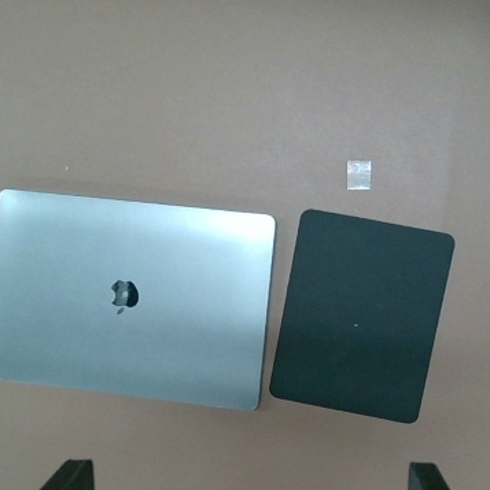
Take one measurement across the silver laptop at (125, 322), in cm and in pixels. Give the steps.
Real size ≈ 20.7 cm
Opposite edges: (119, 392), (138, 202)
Size in the image = √((138 − 119)² + (392 − 202)²) = 191 px
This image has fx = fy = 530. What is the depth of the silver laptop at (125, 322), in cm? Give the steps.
Distance = focal length × real size / size in the image = 530 × 20.7 / 191 = 57.4 cm
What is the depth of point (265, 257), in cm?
55.5
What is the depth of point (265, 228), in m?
0.552
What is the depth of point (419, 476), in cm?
13.9
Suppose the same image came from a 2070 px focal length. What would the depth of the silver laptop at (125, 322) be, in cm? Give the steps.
Distance = focal length × real size / size in the image = 2070 × 20.7 / 191 = 224.3 cm
